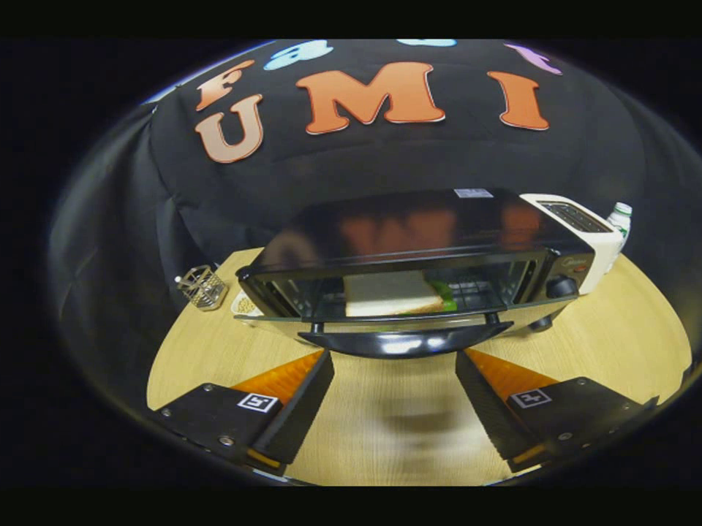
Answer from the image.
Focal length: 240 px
distance from the white toaster at 580,231 to pixel 246,209? Roughly is fine. Tell me briefly.
roughly 92 cm
Tell me how far into the scene the black toaster oven at 423,234 sits, measured from the camera. Roughly is fine. Tell me briefly.
Close to 23 cm.
Work out whether the pale plate at 245,302 or the white toaster at 580,231 is the more distant one. Tell me briefly.
The pale plate.
Determine whether pixel 328,442 is positioned at a distance of less than 40 cm from the camera.
yes
Which one is closer up, pixel 306,291 or pixel 246,209? Tell me briefly.
Pixel 306,291 is nearer the lens.
what is distance of pixel 336,274 to the camera
Roughly is fine. Tell me briefly.
Looks like 22 cm.
nearer the camera? pixel 208,196 or pixel 286,416
Tell me briefly.
The closer one is pixel 286,416.
